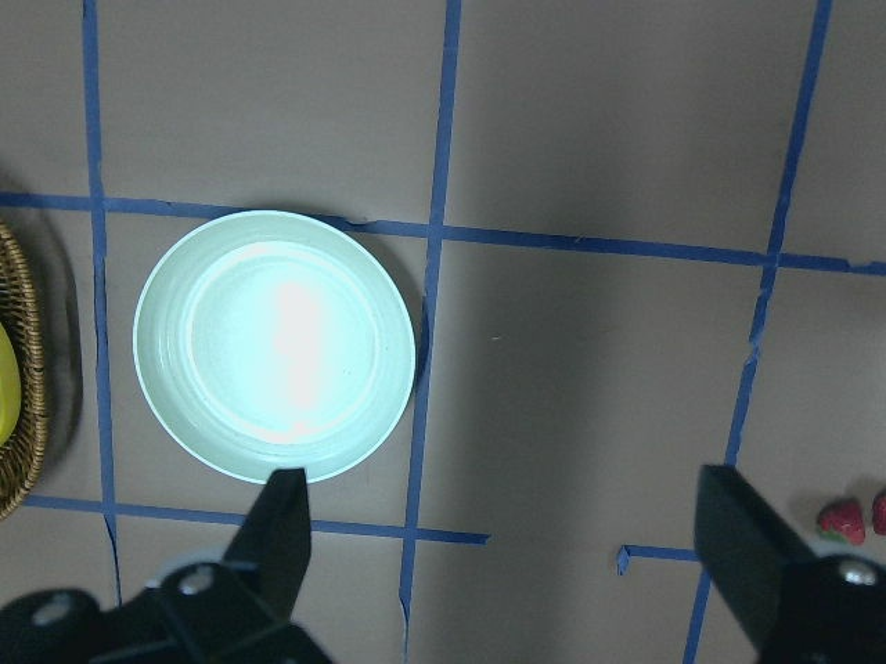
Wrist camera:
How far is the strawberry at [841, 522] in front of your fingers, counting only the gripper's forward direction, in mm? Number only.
305

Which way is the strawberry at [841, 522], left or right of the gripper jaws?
right

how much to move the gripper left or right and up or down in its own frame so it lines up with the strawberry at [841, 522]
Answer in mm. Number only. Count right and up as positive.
274, -172

